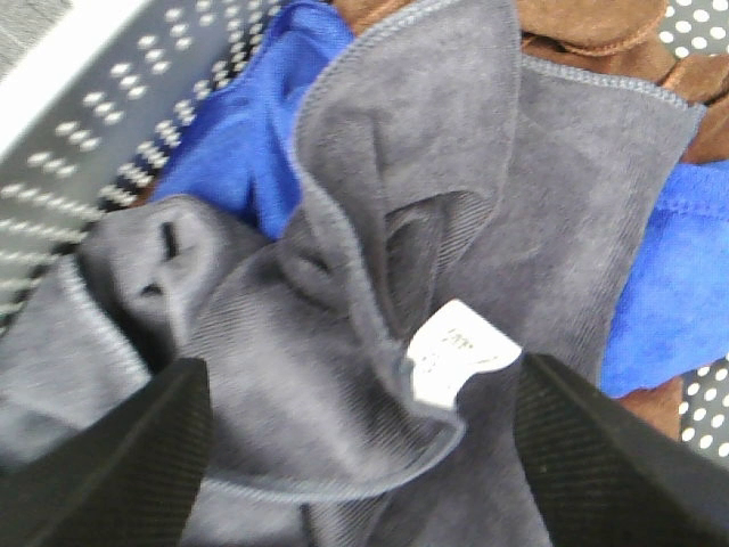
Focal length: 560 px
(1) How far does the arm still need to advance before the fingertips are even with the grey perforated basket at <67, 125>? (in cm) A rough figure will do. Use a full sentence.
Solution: The grey perforated basket at <67, 125> lies ahead of the gripper tips, along the gripper axis, by 5 cm.
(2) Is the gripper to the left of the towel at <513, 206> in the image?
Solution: Yes.
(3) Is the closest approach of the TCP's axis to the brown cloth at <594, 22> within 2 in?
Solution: No.
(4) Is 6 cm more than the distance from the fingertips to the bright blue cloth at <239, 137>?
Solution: No.
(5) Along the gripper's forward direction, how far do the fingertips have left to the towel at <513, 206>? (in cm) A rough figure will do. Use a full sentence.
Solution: The approach-axis offset between the TCP and the towel at <513, 206> is 11 cm.
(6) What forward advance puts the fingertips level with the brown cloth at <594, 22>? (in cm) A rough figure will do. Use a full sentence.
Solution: The along-axis distance from the fingertips to the brown cloth at <594, 22> works out to 15 cm.
